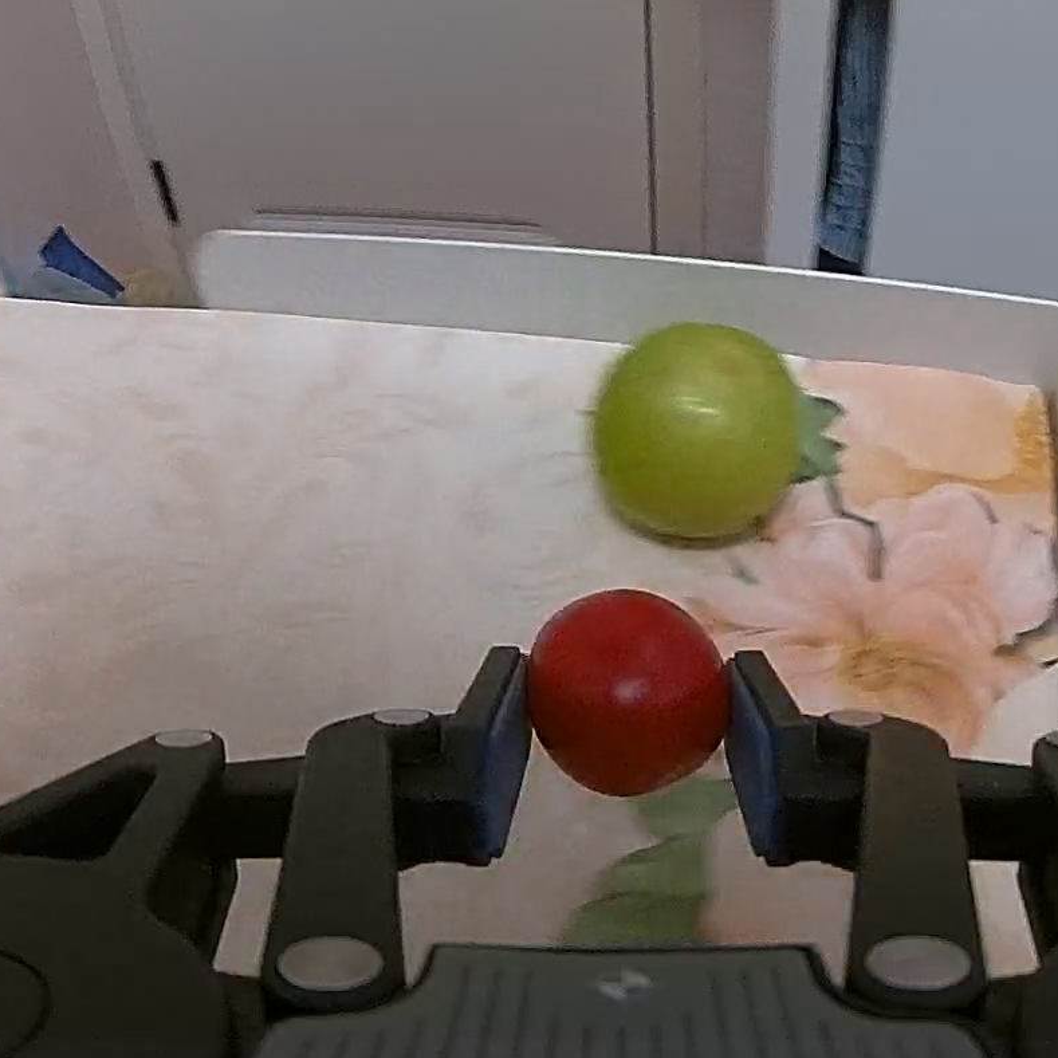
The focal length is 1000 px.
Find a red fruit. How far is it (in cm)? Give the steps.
Position in the image: (624, 687)
Edges: (579, 600), (670, 781)
Apparent span = sqrt((670 - 579)^2 + (781 - 600)^2) = 203 px
True span: about 2.8 cm
Distance = focal length * true span / apparent span = 1000 * 2.8 / 203 = 13.8 cm
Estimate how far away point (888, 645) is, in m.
0.226
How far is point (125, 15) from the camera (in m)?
1.210
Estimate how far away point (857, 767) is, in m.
0.099
